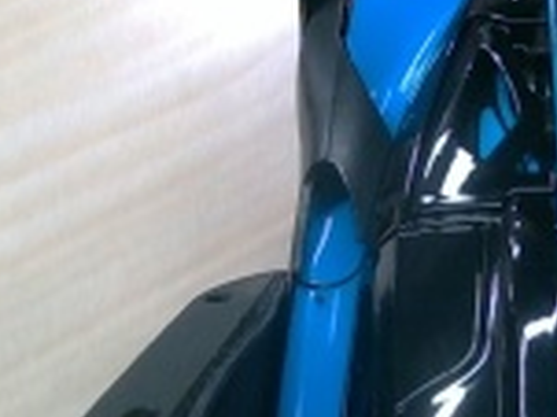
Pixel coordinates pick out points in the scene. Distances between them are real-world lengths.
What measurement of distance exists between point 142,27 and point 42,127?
0.100 ft

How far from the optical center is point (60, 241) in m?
0.156

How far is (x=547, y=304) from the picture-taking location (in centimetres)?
8.0

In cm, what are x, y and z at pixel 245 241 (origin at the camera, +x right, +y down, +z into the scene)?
(-0.5, 0.6, 14.9)

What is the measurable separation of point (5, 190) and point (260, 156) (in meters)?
0.047

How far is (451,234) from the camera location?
0.086 meters

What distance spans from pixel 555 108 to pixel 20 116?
118 millimetres

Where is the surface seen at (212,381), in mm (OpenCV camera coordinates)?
(-6, 15, 74)

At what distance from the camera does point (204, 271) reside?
0.147 meters

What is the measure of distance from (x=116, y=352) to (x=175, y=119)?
49 mm

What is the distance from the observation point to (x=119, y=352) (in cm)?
14.1

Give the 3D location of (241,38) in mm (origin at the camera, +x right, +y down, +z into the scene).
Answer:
(-6, -35, 177)

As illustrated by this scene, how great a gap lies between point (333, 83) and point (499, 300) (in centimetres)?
3.3

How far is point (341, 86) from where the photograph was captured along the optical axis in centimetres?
9.7

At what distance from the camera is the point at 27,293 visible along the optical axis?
0.495 feet

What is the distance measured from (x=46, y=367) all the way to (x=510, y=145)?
89 millimetres

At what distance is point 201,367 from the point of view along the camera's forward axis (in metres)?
0.074

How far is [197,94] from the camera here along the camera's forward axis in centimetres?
17.1
